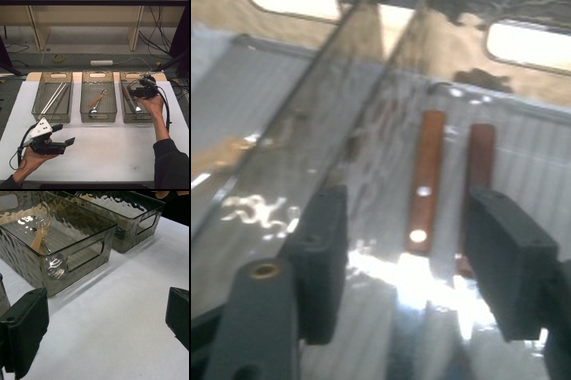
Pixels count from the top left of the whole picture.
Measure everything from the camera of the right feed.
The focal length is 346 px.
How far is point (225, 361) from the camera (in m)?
0.049
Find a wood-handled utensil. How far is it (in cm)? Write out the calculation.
Pixel: (426, 181)
Edge pixels: (412, 180), (437, 183)
Apparent span = √((437 - 412)² + (183 - 180)²) = 25 px
Actual span ≈ 1.5 cm
Depth = focal length × actual span / apparent span = 346 × 1.5 / 25 = 20.8 cm
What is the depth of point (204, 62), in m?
0.288
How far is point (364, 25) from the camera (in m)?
0.210
